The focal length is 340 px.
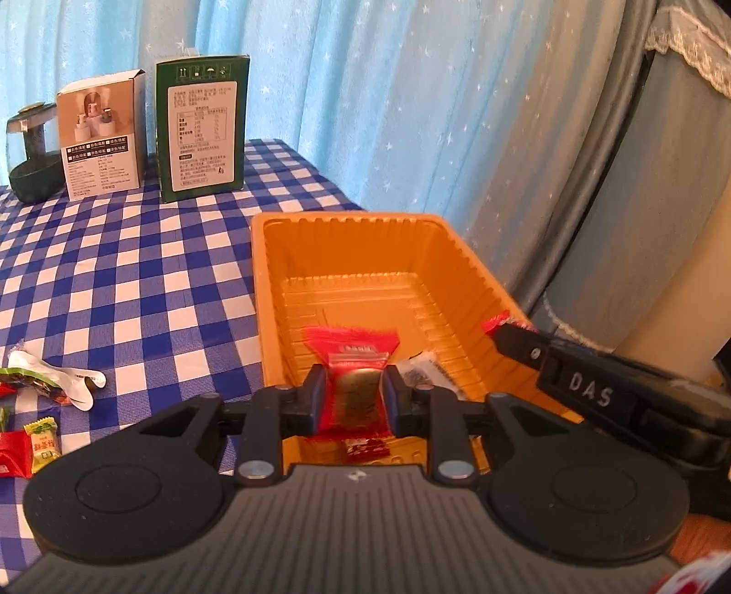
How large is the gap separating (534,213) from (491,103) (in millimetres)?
385

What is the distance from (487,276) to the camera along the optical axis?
304 mm

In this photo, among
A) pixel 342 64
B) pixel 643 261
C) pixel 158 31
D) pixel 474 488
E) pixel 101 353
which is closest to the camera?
pixel 474 488

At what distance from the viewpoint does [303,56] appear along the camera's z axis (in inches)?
23.39

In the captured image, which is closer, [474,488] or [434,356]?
[474,488]

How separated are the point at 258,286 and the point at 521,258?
1.08 m

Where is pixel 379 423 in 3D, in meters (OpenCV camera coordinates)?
(0.010, 0.059, 0.142)

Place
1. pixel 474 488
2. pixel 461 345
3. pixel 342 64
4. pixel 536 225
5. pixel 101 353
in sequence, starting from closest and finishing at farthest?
pixel 474 488, pixel 101 353, pixel 461 345, pixel 342 64, pixel 536 225

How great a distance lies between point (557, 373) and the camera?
0.363 feet

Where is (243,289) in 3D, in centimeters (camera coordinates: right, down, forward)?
(-11.1, 0.0, 32.6)

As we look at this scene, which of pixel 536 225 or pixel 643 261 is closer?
pixel 643 261

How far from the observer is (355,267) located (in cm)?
36.6

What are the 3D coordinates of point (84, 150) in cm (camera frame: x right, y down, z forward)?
(-41.0, -20.9, 35.9)

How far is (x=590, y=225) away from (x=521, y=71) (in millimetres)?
537

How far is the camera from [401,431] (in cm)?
9.7

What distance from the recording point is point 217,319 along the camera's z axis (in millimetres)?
292

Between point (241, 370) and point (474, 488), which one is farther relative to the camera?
point (241, 370)

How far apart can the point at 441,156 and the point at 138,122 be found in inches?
28.73

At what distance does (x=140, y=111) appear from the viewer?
0.39 m

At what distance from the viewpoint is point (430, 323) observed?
13.22 inches

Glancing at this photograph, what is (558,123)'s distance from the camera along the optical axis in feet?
2.67

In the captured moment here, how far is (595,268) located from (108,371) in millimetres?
1191

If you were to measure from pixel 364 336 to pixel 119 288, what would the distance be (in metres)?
0.28
